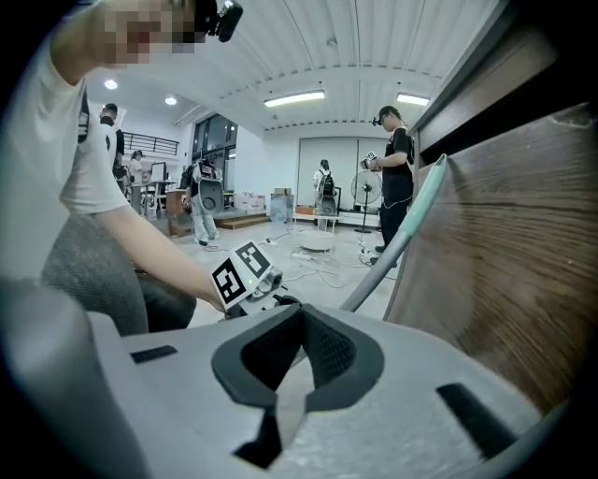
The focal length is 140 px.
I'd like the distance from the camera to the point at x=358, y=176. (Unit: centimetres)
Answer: 310.3 centimetres
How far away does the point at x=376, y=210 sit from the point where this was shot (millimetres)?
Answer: 3792 millimetres
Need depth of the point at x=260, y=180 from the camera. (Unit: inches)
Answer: 182.9 inches
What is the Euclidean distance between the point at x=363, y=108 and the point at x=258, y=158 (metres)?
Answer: 3.572 metres
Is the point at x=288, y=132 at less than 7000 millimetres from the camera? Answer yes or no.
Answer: yes
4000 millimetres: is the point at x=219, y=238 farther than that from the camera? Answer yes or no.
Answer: no
